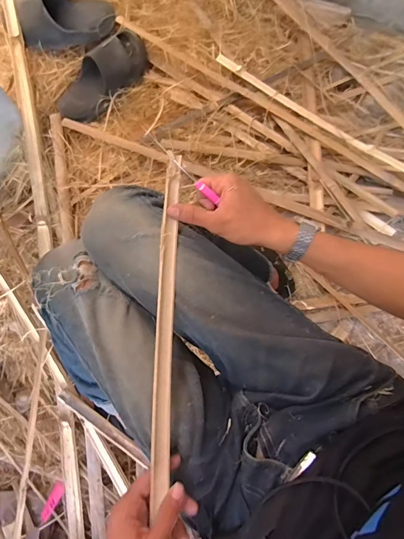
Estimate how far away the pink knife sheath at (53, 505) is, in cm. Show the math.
Edge pixels: (62, 482), (41, 524)
Physical size across the line of sight ≈ 10.8 cm
Size in the image = √((62 − 41)² + (524 − 482)²) = 47 px
Focal length ≈ 340 px
Distance from the camera = focal length × physical size ÷ size in the image = 340 × 10.8 ÷ 47 = 78.1 cm
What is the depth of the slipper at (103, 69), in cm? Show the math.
Edge pixels: (59, 113), (143, 40)
Physical size across the line of sight ≈ 28.4 cm
Size in the image = √((143 − 59)² + (113 − 40)²) = 111 px
Distance from the camera = focal length × physical size ÷ size in the image = 340 × 28.4 ÷ 111 = 87.0 cm
